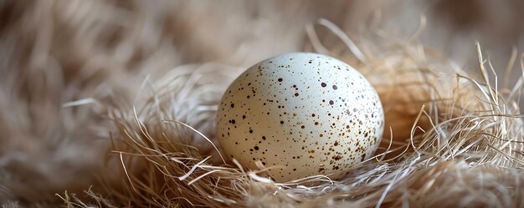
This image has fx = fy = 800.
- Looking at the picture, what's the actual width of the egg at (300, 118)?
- About 25 millimeters.
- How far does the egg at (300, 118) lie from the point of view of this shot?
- About 161 millimeters.
